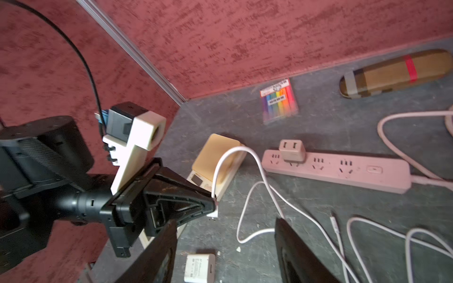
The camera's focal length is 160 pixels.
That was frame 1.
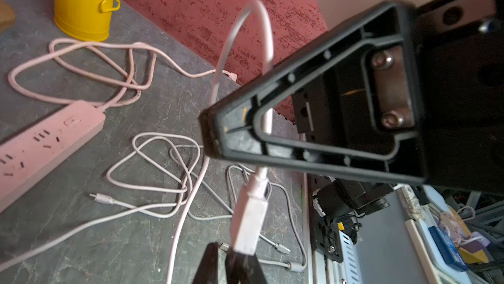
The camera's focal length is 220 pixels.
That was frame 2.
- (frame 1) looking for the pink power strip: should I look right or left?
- Right
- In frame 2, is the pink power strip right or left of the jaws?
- Left
